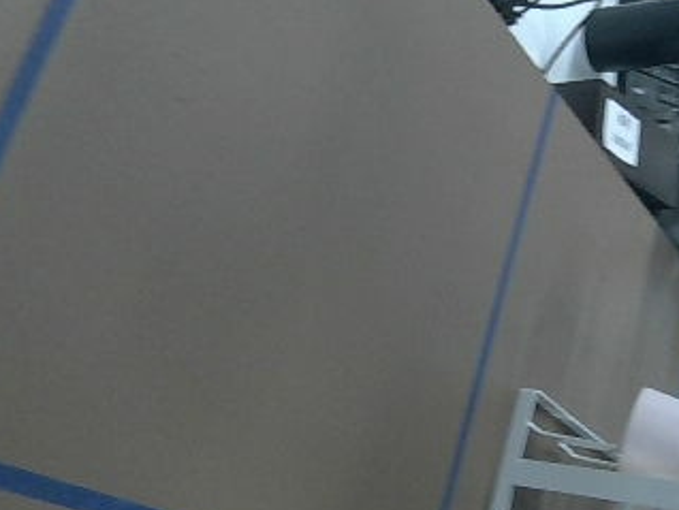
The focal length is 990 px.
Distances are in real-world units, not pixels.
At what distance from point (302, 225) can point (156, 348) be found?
4.61 inches

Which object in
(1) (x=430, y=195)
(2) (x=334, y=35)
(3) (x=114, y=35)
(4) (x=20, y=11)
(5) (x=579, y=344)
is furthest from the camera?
(5) (x=579, y=344)

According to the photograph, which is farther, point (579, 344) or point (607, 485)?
point (579, 344)

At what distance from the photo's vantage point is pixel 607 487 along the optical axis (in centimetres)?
66.7

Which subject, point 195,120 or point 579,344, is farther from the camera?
point 579,344

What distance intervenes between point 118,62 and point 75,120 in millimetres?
36

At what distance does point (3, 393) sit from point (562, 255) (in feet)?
1.641

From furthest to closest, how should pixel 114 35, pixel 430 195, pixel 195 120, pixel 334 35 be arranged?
1. pixel 430 195
2. pixel 334 35
3. pixel 195 120
4. pixel 114 35

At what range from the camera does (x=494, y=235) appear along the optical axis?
2.339 feet

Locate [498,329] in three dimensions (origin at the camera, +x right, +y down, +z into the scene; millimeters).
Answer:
(116, 55, 720)

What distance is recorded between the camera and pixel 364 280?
1.953ft

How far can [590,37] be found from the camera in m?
1.048

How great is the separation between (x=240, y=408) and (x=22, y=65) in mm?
198

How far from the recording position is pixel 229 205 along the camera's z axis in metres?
0.510

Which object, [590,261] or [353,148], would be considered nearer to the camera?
[353,148]

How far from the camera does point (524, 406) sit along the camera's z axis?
743 millimetres

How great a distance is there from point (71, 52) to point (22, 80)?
2.8cm

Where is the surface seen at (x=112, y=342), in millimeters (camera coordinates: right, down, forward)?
(-100, 39, 455)

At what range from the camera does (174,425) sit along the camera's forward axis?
1.585ft

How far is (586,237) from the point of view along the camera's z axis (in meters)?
0.835

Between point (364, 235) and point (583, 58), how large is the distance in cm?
56.2

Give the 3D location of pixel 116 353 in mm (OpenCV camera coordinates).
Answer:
(-98, 44, 457)

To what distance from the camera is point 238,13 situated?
1.688ft
